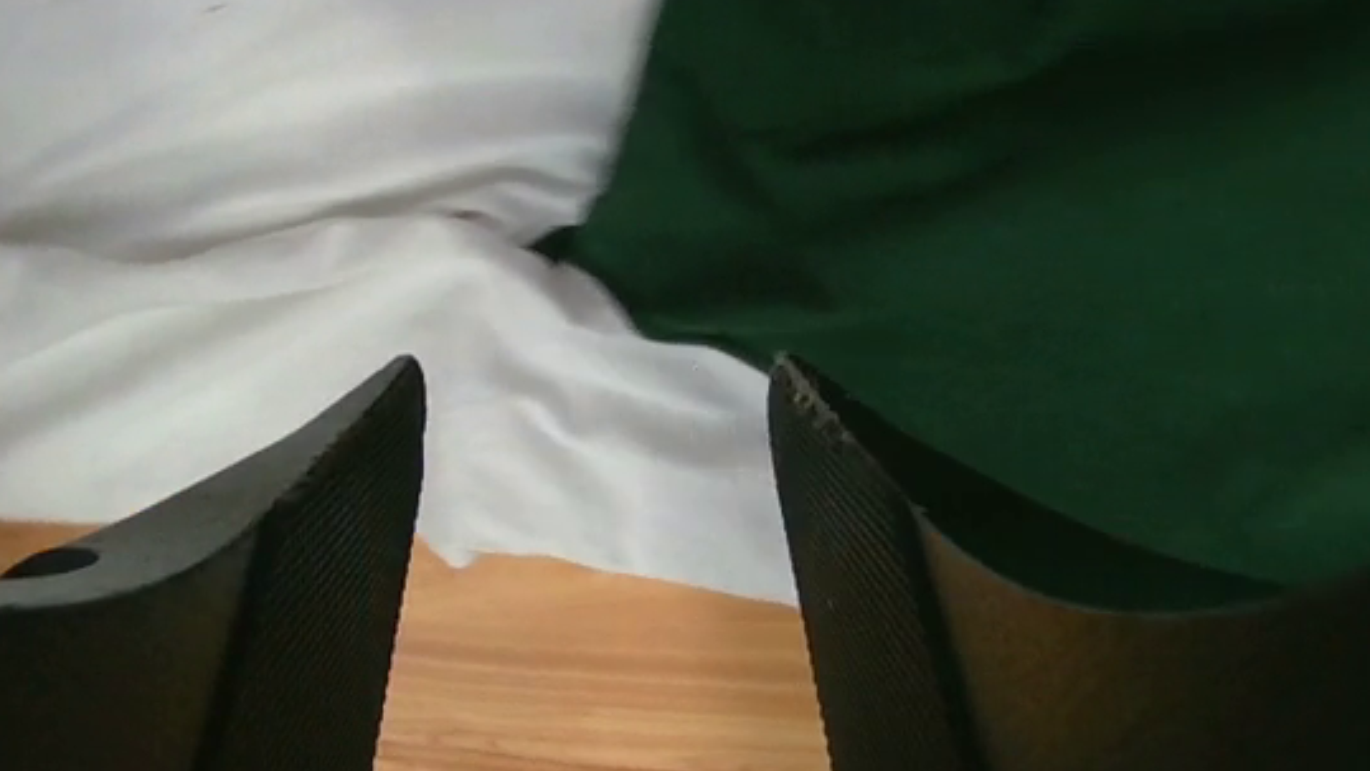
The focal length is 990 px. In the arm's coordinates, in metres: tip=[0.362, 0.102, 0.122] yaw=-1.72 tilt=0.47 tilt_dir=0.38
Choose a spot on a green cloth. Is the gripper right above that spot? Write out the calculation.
Green cloth: at (1031, 123)
Going straight down, the gripper lands at: (693, 170)
Error right in the image ≈ 0.069 m
Error up in the image ≈ 0.018 m
Image right, in the arm's axes = (cos(yaw), sin(yaw)) = (cos(-1.72), sin(-1.72)) = (-0.149, -0.989)
Image up, in the arm's axes = (-sin(yaw), cos(yaw)) = (0.989, -0.149)
Move = error right * image right + error up * image up = 0.069 * (-0.149, -0.989) + 0.018 * (0.989, -0.149) = (0.008, -0.071) m
Target = tip + move = (0.362, 0.102) + (0.008, -0.071) = (0.370, 0.031) m
Distance to move = sqrt(0.008^2 + (-0.071)^2) = 0.071 m
Lined up (within 0.02 m)? 0.071 >= 0.02, so no
